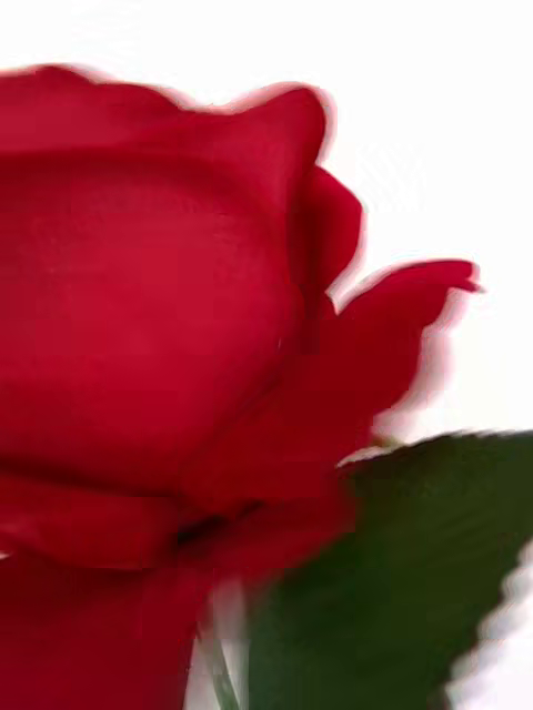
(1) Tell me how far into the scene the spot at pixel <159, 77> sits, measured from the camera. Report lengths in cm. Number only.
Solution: 9.4
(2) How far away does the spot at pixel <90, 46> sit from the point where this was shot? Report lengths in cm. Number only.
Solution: 9.2
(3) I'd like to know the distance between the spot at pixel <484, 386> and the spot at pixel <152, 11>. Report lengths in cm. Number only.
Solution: 11.3
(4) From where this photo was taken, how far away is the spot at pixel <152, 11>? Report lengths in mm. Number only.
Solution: 92
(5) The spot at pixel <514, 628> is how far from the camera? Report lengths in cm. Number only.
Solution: 11.7
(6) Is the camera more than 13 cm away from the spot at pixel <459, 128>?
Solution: No
